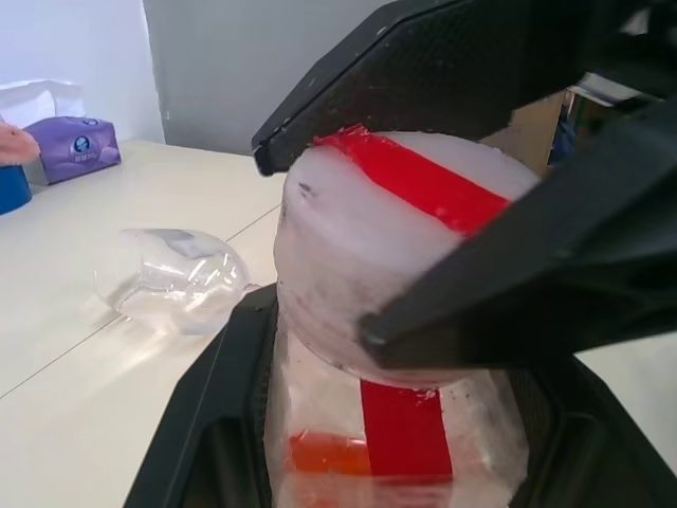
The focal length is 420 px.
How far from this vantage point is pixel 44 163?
516mm

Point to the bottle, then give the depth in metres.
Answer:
(398,423), 0.066 metres

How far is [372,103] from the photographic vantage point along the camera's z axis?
0.223ft

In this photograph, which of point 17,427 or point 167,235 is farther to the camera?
point 167,235

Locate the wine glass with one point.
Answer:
[174, 276]

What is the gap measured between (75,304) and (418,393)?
316 mm

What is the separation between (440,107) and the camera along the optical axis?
0.073 m

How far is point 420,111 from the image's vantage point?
0.072 metres

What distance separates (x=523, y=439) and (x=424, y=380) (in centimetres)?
1.9

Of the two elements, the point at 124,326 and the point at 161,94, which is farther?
the point at 161,94

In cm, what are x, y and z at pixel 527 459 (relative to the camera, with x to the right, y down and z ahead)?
(3.0, 3.2, 6.5)

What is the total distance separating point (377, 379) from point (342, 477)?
0.62 inches

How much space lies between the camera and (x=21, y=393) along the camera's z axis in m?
0.234

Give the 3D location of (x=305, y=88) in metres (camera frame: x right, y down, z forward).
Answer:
(-0.006, -0.028, 0.069)

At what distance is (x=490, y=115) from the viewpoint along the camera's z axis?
0.081 meters

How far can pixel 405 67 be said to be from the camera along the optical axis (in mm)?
67

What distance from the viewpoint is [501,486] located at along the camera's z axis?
0.065 meters

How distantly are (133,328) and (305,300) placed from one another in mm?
260
